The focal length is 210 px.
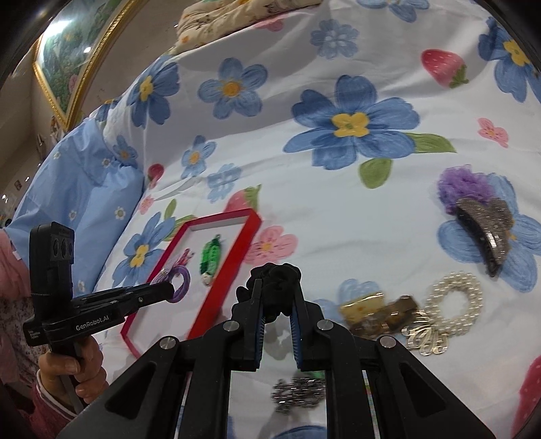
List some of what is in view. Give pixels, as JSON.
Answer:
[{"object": "purple fluffy scrunchie", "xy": [463, 186]}, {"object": "black fabric scrunchie", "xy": [276, 275]}, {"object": "pearl bead ring", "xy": [453, 305]}]

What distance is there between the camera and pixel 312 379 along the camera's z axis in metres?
0.150

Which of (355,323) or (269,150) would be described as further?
(269,150)

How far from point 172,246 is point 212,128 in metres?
0.329

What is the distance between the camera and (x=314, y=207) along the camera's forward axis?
0.287 meters

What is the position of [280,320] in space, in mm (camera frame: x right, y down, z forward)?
(6, 94, 207)

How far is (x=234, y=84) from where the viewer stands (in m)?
0.406

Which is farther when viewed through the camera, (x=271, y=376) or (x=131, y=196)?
(x=131, y=196)

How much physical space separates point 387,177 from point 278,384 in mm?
284

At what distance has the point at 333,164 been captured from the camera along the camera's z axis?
0.321 meters

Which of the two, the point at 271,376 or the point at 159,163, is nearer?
the point at 271,376

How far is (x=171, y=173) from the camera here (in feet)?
2.009

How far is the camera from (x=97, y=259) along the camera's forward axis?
21.31 inches

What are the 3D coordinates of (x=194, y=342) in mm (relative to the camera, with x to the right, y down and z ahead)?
(-32, 44, 70)

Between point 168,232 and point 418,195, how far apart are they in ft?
1.675

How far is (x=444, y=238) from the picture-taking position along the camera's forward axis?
0.543 feet

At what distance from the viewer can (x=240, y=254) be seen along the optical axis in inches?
11.36

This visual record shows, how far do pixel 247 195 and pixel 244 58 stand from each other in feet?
1.118
